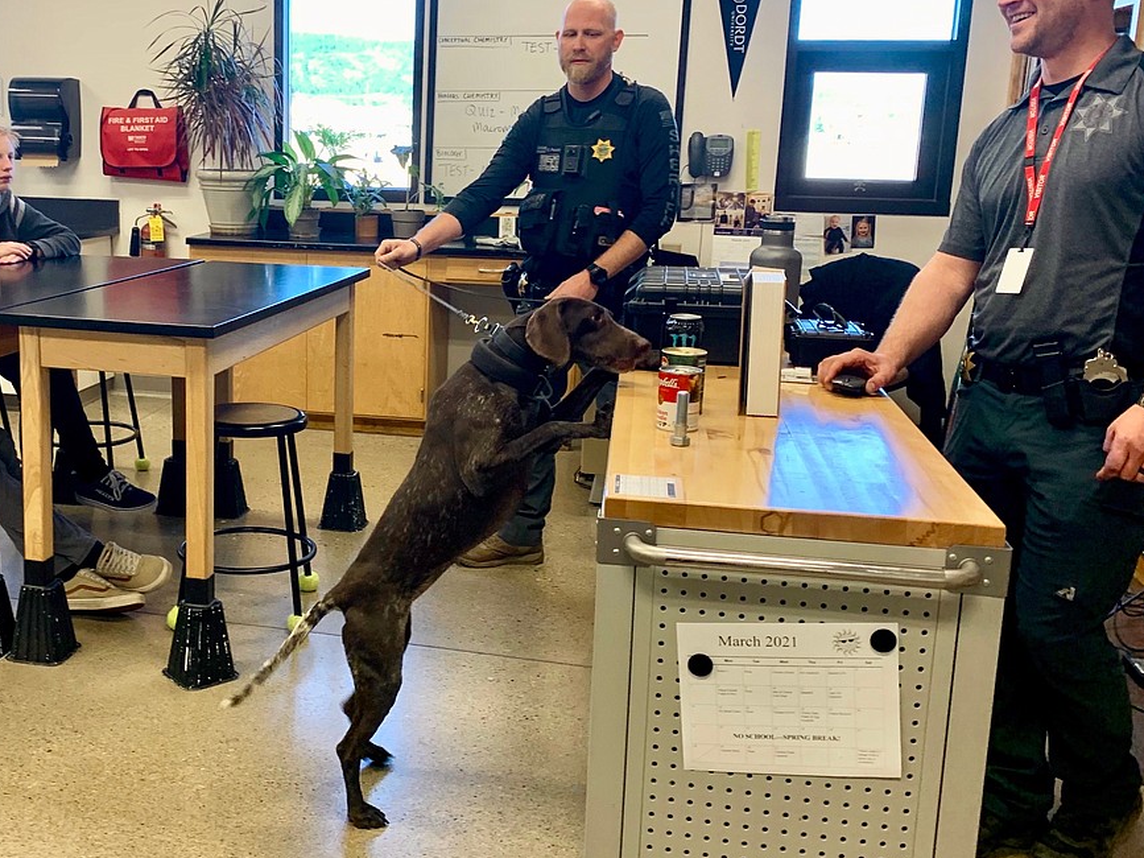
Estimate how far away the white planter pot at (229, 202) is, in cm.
524.2
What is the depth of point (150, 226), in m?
5.594
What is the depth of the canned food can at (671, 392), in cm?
181.4
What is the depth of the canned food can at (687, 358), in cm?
189.3
